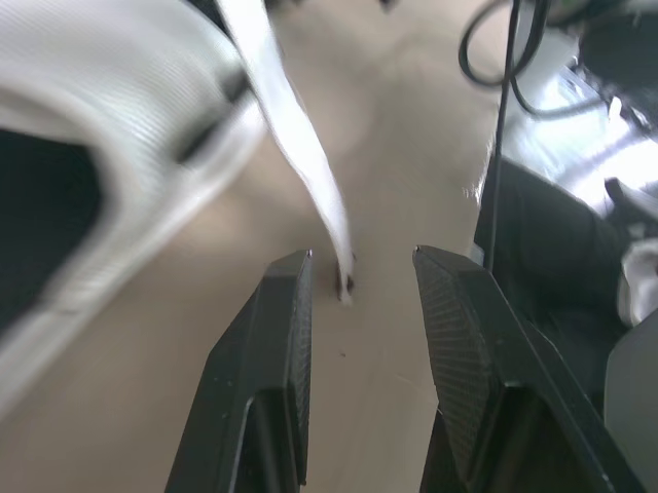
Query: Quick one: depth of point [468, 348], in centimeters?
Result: Estimated at 7 cm.
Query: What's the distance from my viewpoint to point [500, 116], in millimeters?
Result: Point [500, 116] sits about 325 mm away.
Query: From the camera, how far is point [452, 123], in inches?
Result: Estimated at 12 in.
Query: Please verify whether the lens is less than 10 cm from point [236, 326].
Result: Yes.
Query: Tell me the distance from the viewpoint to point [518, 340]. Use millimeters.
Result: It's roughly 63 mm from the lens.
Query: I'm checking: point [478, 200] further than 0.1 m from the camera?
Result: Yes.
